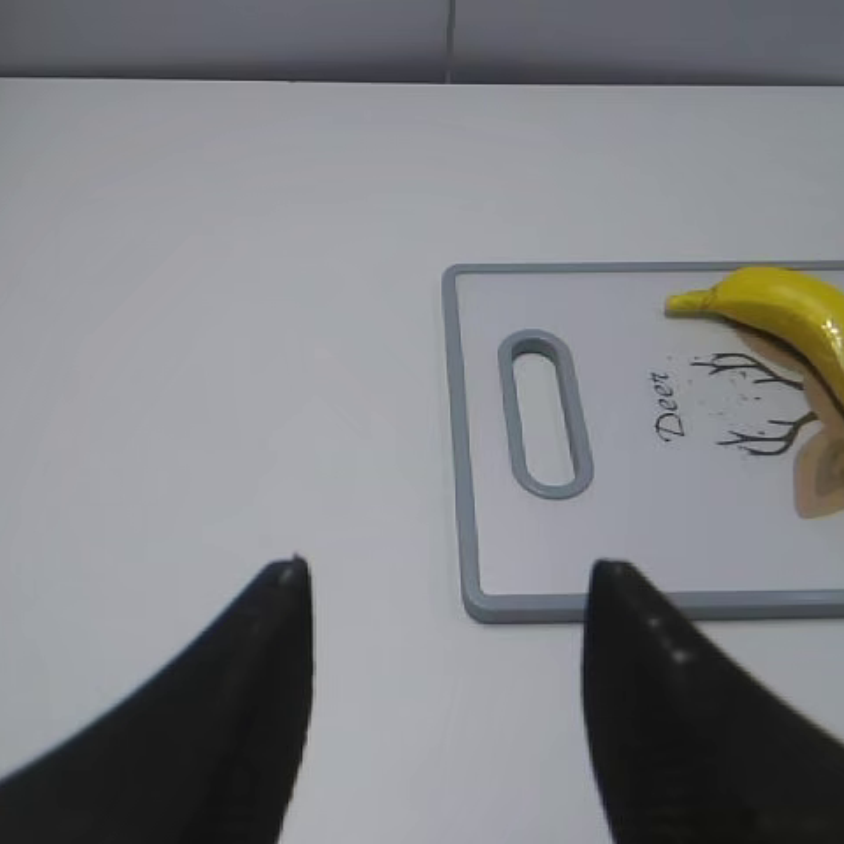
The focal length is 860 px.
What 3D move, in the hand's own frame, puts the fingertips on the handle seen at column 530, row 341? 0.052 metres right, then 0.069 metres down, then 0.365 metres forward
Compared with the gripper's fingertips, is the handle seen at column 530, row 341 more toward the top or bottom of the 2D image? top
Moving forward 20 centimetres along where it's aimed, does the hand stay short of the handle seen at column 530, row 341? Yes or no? yes
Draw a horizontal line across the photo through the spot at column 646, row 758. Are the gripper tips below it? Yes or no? no
